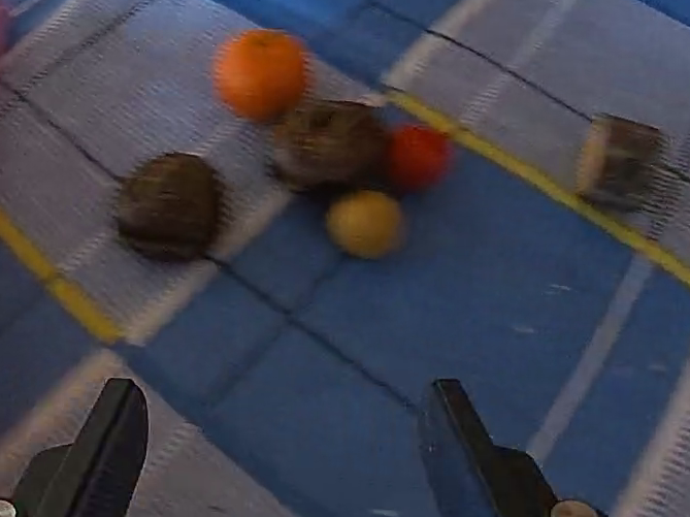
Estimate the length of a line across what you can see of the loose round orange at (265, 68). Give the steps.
Actual size ≈ 3.9 cm
Edges: (228, 106), (295, 39)
Size in the image = √((295 - 228)² + (106 - 39)²) = 95 px
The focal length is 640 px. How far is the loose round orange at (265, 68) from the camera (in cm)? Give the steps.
Distance = focal length × actual size / size in the image = 640 × 3.9 / 95 = 26.3 cm
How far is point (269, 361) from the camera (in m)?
0.211
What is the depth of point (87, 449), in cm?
9.1
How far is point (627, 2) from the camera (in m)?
0.301
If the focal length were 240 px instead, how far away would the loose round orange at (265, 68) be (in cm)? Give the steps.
Distance = focal length × actual size / size in the image = 240 × 3.9 / 95 = 9.9 cm
